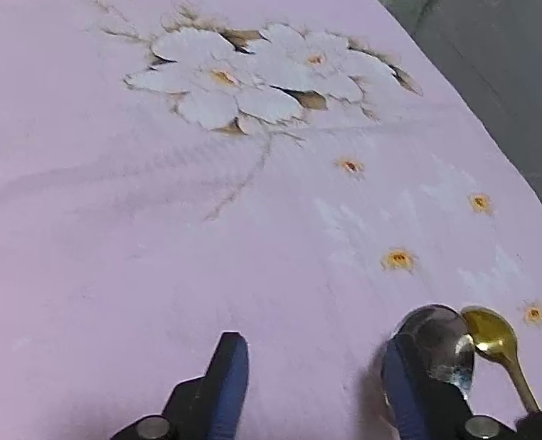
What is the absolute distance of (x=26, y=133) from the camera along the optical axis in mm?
172

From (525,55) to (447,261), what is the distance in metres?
0.677

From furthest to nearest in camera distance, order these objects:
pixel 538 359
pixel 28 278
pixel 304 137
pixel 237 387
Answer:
pixel 304 137, pixel 538 359, pixel 28 278, pixel 237 387

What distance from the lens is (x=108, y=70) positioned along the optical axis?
21.5cm

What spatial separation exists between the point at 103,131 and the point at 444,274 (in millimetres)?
162

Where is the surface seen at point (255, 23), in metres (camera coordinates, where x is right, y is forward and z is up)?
(-0.013, 0.285, 0.137)

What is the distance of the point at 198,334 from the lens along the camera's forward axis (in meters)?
0.135

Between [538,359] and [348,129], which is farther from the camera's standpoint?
[348,129]

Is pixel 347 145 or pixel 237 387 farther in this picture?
pixel 347 145

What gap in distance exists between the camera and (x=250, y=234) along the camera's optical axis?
164 millimetres

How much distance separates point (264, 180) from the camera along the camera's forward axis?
18.2cm

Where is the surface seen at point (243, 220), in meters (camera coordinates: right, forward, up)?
(-0.010, 0.167, 0.000)

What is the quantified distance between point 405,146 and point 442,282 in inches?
3.20

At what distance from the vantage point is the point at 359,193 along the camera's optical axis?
0.622 ft

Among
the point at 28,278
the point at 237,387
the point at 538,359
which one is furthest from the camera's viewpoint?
the point at 538,359

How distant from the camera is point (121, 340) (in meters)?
0.128

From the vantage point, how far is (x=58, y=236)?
0.144 metres

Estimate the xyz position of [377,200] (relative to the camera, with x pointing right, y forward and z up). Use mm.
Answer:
(47, 190, 9)

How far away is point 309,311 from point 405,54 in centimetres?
24.6

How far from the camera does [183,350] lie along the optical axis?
5.13 inches

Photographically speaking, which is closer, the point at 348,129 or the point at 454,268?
the point at 454,268

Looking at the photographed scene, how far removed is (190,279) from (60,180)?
6.9 cm

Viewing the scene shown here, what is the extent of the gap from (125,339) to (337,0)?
0.329 m
